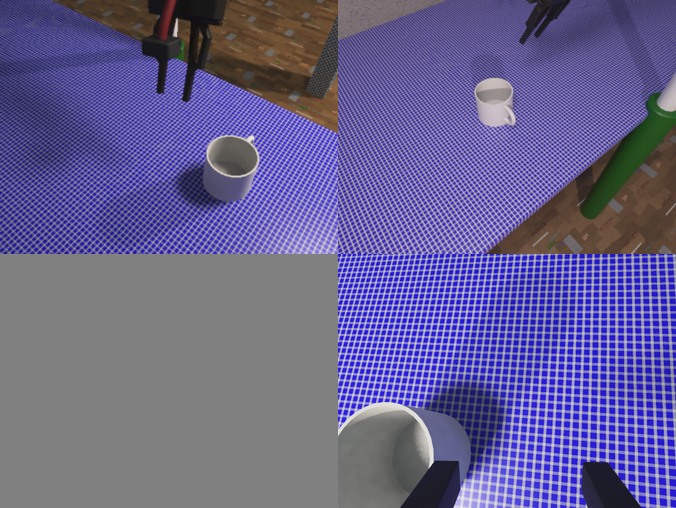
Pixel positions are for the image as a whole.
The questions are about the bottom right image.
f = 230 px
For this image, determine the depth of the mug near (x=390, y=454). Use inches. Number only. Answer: 10.0
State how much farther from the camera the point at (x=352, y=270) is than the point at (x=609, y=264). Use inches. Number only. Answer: 2.9
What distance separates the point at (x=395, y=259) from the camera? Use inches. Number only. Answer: 13.0
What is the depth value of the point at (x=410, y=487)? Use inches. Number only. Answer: 9.7
